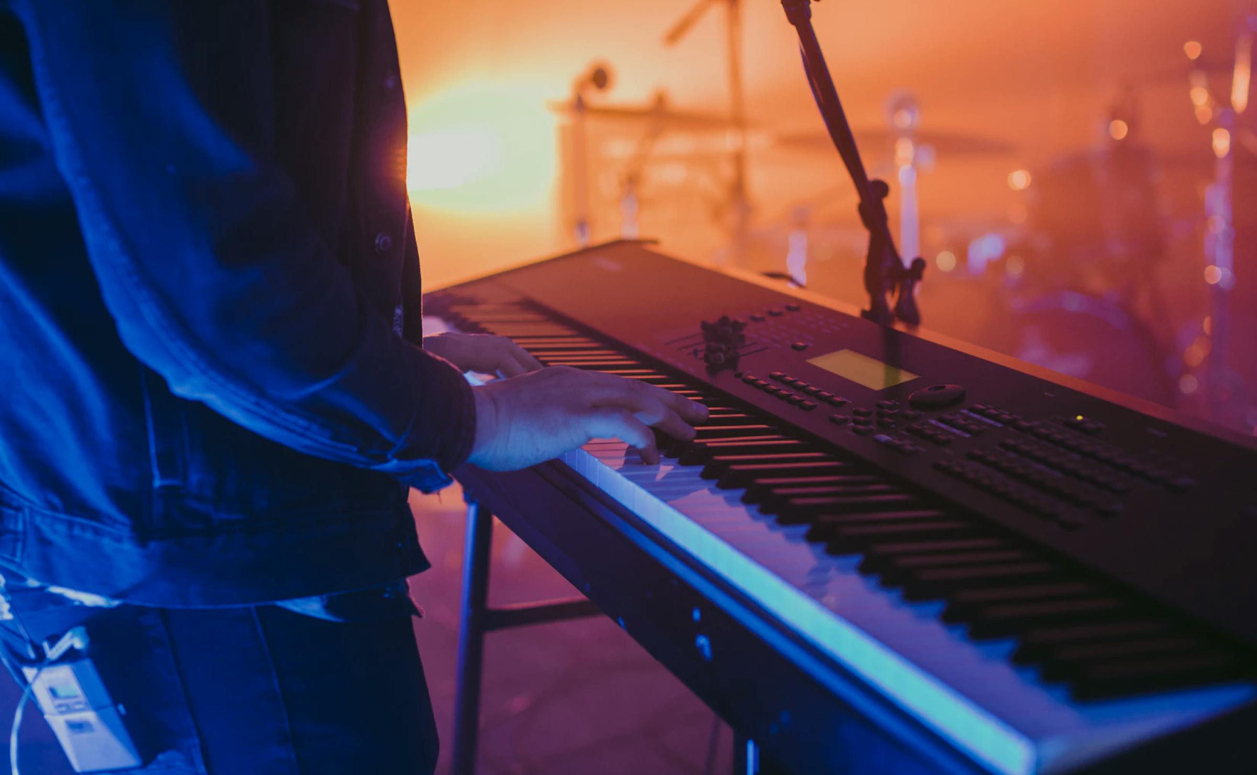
distance between the black piano key at (1154, 675) and the cymbal at (888, 139) (m) = 2.20
the spot at pixel (880, 13) to the spot at pixel (303, 59) dist (m) = 2.38
distance camera to the spot at pixel (303, 59) (m) = 0.60
the spot at pixel (880, 13) observed depth (m) = 2.73
